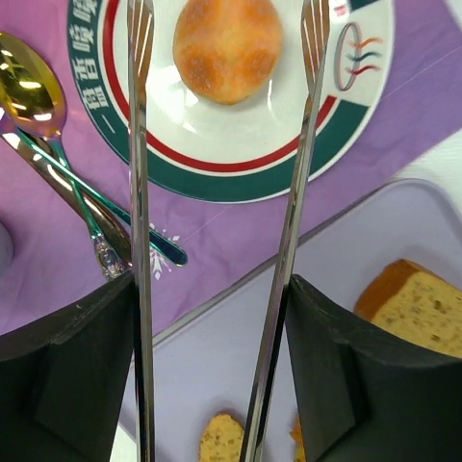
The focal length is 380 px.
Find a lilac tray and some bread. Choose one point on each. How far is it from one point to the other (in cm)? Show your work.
Lilac tray: at (409, 220), depth ≈ 27.1 cm
Bread: at (227, 40), depth ≈ 20.9 cm
Offset in the image plane ≈ 16.4 cm
Depth offset = 27.1 − 20.9 = 6.2 cm
Total distance = √(offset in the image plane² + depth offset²) = √(16.4² + 6.2²) = 17.5 cm
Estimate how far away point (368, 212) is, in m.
0.27
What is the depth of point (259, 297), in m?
0.29
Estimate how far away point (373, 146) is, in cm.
25.4
